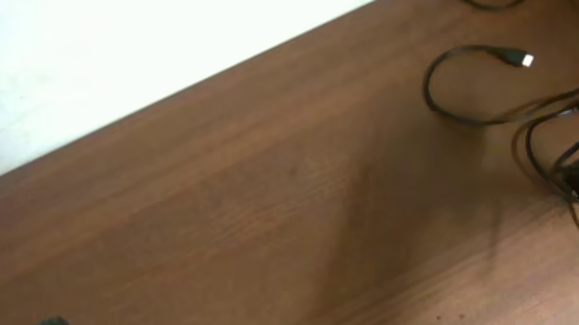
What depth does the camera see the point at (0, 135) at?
59.5 centimeters.
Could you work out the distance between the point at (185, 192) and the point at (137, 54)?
18.8 centimeters.
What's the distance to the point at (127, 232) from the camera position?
59.1 centimeters.
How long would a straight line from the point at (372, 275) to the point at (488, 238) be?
15.0 centimeters.
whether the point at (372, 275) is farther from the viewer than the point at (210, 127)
No.
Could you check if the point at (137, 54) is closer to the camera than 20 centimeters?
No.
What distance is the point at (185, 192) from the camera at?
61.2 centimeters.
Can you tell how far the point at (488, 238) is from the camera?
54.9 centimeters.
